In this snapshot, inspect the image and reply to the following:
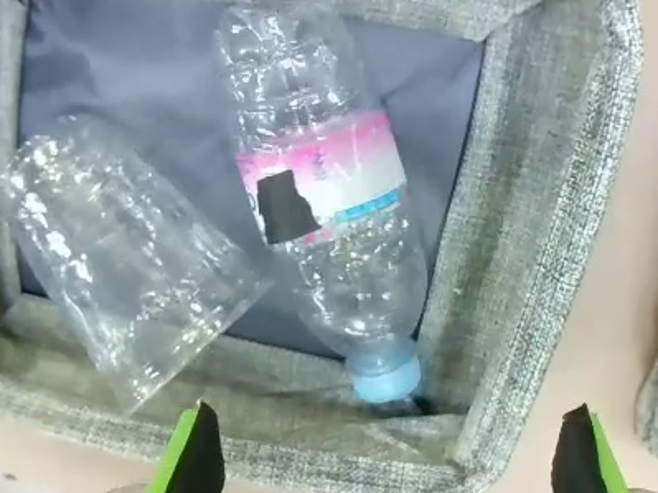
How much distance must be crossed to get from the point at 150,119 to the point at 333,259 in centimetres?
11.0

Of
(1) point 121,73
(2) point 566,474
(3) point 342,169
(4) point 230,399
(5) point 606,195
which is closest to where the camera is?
(2) point 566,474

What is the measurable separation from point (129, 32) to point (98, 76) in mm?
26

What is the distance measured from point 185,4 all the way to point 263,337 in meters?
0.160

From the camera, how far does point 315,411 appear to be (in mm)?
279

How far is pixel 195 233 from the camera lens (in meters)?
0.259

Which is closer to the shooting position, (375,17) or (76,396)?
(375,17)

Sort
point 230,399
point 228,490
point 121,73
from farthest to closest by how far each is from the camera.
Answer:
point 228,490
point 230,399
point 121,73

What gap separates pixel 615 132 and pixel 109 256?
20.3 cm

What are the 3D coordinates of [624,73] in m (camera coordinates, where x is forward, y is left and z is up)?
(0.164, -0.090, 0.054)

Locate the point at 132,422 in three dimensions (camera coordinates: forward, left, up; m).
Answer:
(0.248, 0.087, -0.077)

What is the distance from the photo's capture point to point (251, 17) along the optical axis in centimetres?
22.7

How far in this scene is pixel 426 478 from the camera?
240 millimetres

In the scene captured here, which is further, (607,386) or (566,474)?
(607,386)

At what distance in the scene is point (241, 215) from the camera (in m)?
0.269

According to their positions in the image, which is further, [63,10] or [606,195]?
[63,10]

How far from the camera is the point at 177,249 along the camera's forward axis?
0.254 metres

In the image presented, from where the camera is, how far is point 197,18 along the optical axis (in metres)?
0.244

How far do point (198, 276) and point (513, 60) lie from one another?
0.161m

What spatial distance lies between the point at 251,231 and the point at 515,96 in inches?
5.10

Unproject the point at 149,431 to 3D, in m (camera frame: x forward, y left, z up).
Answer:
(0.246, 0.079, -0.080)

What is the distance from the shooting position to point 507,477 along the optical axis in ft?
1.011

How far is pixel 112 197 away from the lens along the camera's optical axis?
0.250m
